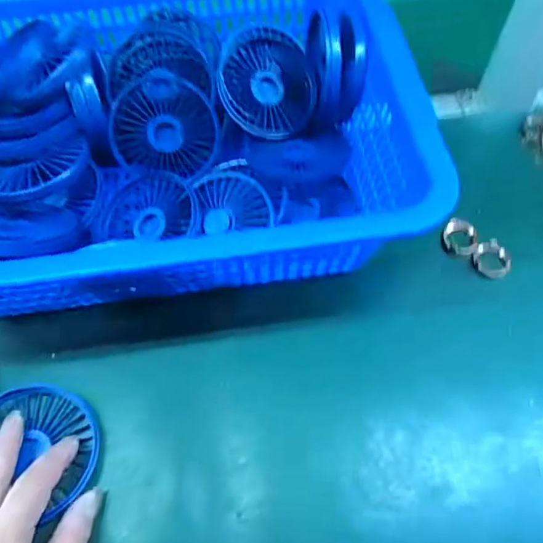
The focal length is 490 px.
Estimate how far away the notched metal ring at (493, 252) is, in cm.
38.9
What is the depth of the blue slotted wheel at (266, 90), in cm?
43.2
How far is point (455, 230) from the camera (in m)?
0.391
